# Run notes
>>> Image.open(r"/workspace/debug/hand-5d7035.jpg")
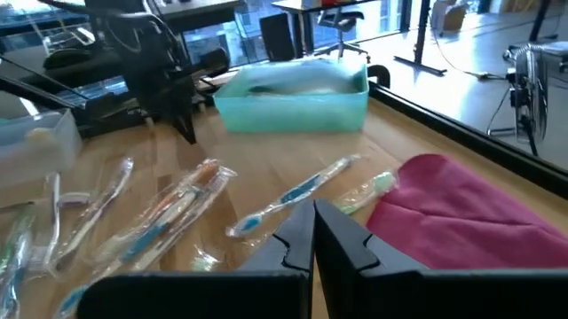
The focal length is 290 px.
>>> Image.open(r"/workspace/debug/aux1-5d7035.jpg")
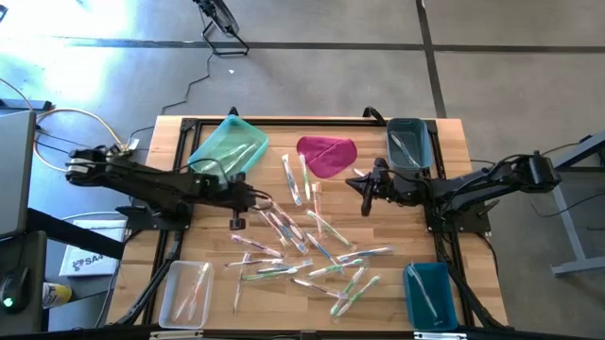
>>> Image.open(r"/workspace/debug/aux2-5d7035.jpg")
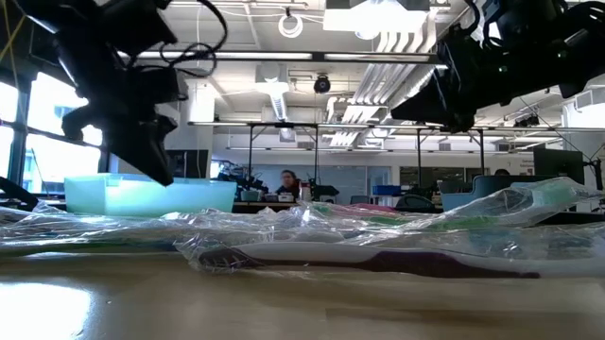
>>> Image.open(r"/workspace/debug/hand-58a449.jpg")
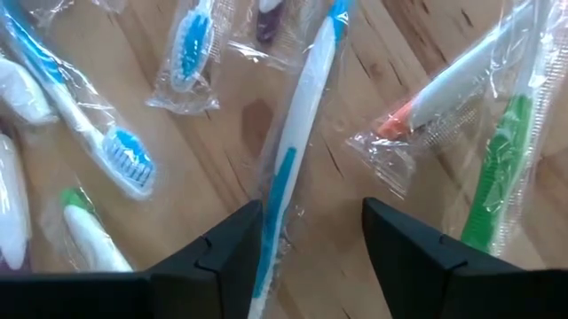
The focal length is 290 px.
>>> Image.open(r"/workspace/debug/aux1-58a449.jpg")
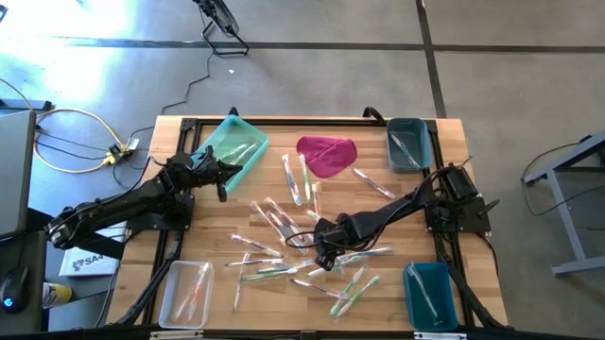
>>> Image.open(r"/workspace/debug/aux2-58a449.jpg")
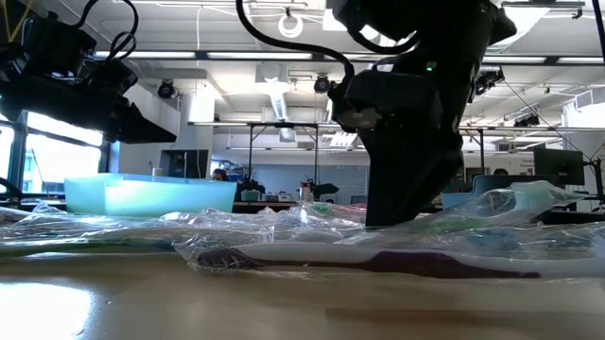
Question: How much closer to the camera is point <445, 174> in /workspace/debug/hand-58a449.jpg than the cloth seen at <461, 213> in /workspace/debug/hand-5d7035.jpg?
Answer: 0.183 m.

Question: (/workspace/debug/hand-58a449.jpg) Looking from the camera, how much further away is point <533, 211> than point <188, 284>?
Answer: 0.055 m.

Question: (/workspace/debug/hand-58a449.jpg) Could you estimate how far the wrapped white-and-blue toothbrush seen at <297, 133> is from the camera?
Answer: 0.105 m.

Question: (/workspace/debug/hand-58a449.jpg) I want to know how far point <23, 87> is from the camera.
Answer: 0.121 m.

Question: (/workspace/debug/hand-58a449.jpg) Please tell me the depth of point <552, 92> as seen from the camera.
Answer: 0.096 m.

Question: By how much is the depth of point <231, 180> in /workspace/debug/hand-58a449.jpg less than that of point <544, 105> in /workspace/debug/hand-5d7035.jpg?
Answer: 1.348 m.

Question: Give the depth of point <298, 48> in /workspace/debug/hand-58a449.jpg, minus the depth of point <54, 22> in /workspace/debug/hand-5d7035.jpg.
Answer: -2.533 m.

